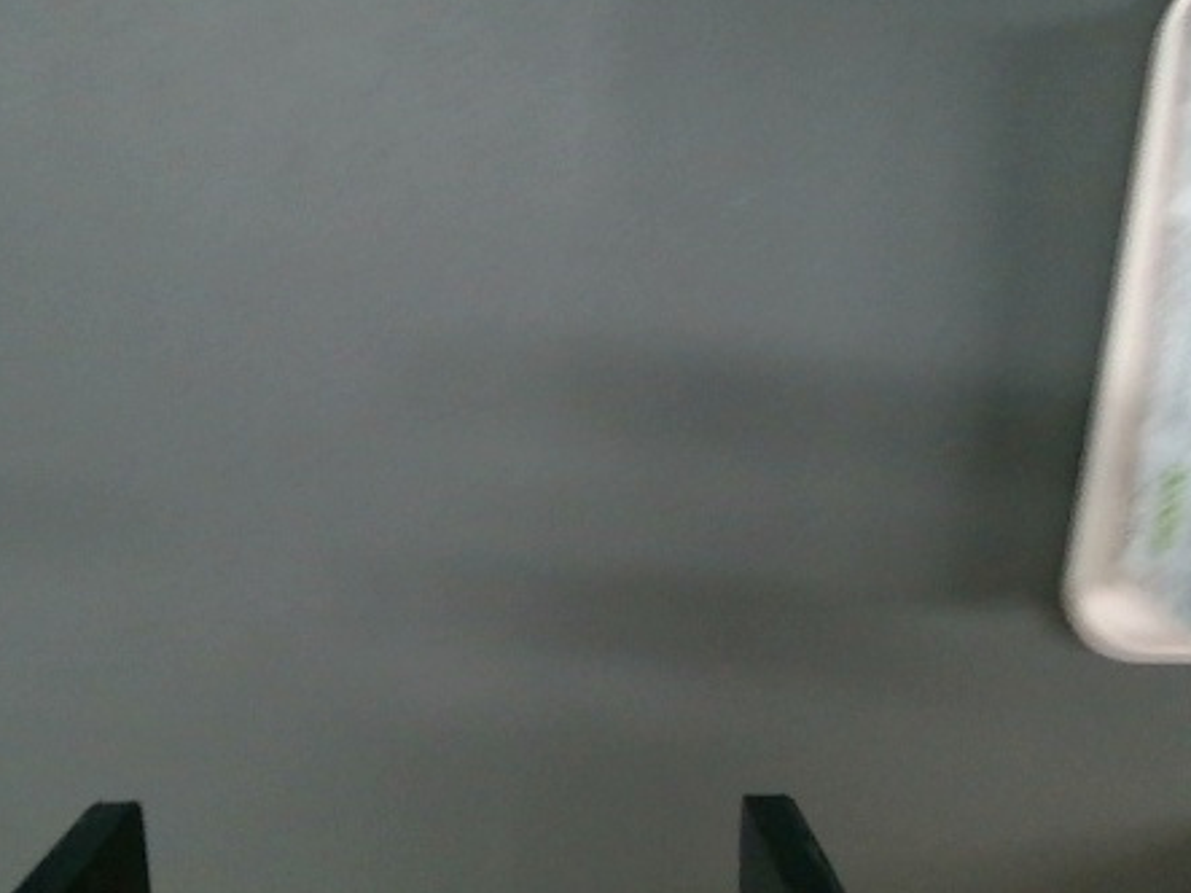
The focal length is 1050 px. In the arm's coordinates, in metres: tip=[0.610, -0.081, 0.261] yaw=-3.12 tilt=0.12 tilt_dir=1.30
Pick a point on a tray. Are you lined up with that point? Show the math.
Tray: pixel (1165, 329)
Going straight down, the gripper lands at: (499, 429)
Offset right in the picture ≈ 0.248 m
Offset up in the picture ≈ 0.040 m
Picture right, in the arm's axes = (cos(yaw), sin(yaw)) = (cos(-3.12), sin(-3.12)) = (-1.000, -0.022)
Picture up, in the arm's axes = (-sin(yaw), cos(yaw)) = (0.022, -1.000)
Move = offset right × picture right + offset up × picture up = 0.248 × (-1.000, -0.022) + 0.040 × (0.022, -1.000) = (-0.247, -0.045) m
Target = tip + move = (0.610, -0.081) + (-0.247, -0.045) = (0.363, -0.126) m
Length of the move = √((-0.247)² + (-0.045)²) = 0.251 m
Lined up (within 0.02 m)? 0.251 ≥ 0.02, so no
